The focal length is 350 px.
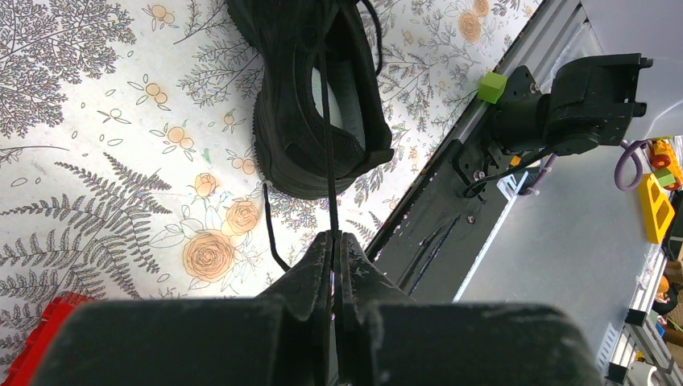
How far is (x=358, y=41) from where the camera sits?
25.6 centimetres

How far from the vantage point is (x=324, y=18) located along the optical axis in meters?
0.228

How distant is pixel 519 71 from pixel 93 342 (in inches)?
21.37

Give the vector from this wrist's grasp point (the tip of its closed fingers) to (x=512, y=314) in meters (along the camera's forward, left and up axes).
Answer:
(-0.117, -0.018, 0.008)

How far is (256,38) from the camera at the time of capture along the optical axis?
0.262m

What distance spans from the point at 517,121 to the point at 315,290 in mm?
404

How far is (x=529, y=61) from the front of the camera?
1.626 feet

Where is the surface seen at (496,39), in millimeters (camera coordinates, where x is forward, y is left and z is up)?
(461, -206, 212)

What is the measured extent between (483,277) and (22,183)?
45.3cm

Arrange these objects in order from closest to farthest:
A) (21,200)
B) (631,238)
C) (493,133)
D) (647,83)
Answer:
1. (21,200)
2. (647,83)
3. (493,133)
4. (631,238)

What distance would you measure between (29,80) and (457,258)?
418 mm

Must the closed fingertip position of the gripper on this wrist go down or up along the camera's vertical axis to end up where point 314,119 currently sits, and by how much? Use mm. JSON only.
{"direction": "up", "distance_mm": 71}

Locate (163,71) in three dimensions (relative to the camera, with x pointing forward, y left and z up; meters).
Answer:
(0.264, 0.138, 0.097)

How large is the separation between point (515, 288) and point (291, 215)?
13.28 inches

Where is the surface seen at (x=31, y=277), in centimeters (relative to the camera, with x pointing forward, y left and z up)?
(22.4, 20.4, -5.3)

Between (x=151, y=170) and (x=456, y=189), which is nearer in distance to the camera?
(x=151, y=170)

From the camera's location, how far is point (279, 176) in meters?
0.285

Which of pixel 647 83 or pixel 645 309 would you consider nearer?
pixel 647 83

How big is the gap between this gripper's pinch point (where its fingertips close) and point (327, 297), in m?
0.067

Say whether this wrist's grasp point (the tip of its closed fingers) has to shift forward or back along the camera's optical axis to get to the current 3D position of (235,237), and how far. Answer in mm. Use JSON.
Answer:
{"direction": "forward", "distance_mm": 139}

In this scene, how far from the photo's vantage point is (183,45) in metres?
0.272

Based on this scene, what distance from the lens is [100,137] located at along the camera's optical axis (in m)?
0.244

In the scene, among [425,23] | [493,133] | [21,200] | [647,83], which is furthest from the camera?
[493,133]

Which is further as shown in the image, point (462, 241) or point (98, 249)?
point (462, 241)

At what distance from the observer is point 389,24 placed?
0.373 m

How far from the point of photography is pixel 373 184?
1.177 ft

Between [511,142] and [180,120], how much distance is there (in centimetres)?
36.7
